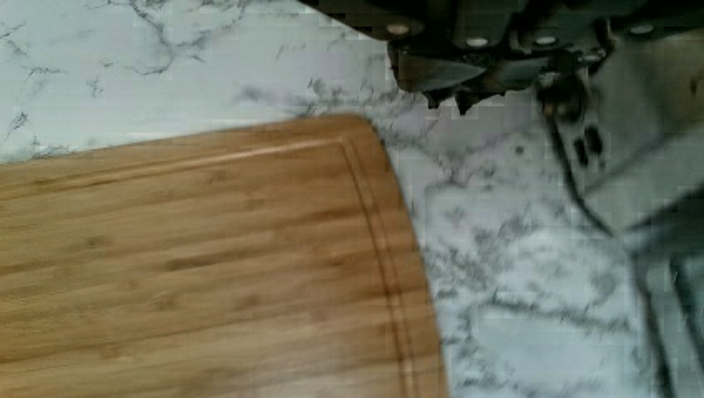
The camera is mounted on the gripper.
Query: From this vantage point, how far off is the spot at 467,203, in centimeters?
Result: 34.3
Query: From this vantage point, how far off is the spot at 296,146, in centimeters?
Result: 33.3
Query: From this vantage point, how far off is the spot at 254,319, in centimeters?
Result: 30.0
Query: From this vantage point, how far off is the spot at 180,118, in centimeters?
Result: 35.8
